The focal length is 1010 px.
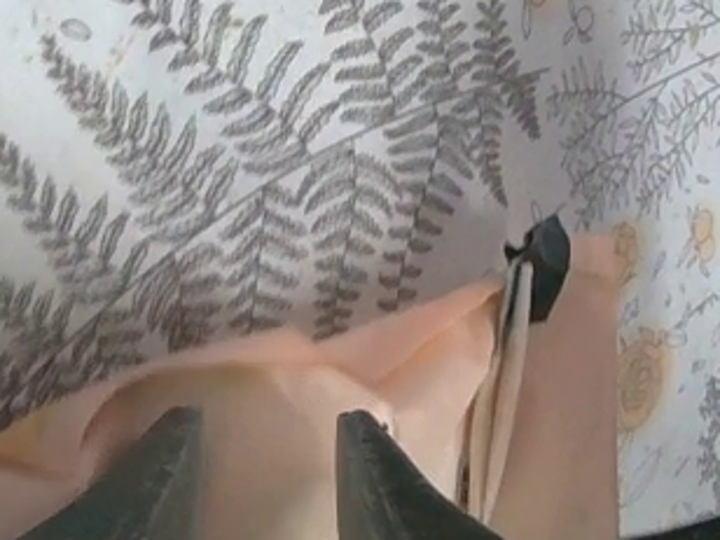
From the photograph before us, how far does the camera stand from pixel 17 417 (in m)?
0.16

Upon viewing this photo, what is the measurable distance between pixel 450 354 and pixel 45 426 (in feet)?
0.25

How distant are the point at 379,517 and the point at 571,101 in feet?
0.57

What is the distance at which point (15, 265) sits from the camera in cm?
15.7

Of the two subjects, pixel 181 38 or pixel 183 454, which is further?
pixel 181 38

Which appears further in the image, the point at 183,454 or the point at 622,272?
the point at 622,272

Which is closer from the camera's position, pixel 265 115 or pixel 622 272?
pixel 265 115

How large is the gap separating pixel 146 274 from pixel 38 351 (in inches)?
0.93

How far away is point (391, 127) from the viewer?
0.693 ft

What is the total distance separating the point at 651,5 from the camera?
27.1 cm

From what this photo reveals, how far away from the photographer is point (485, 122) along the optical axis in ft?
0.76

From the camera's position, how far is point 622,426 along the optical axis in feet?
0.95

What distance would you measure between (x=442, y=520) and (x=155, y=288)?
91 mm

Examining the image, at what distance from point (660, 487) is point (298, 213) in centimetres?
17.1

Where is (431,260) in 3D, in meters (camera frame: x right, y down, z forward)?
(0.015, -0.002, 0.225)

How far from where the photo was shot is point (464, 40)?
8.78 inches

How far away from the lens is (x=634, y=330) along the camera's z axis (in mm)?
287

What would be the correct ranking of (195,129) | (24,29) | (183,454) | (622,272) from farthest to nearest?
(622,272) > (195,129) > (24,29) > (183,454)

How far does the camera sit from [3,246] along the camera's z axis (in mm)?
156

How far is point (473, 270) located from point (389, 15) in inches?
2.46

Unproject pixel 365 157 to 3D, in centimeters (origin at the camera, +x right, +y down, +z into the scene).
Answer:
(0.1, -2.3, 20.8)

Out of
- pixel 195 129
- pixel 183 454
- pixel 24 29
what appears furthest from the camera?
pixel 195 129

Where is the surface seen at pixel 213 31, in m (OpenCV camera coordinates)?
(-0.026, -0.042, 0.178)
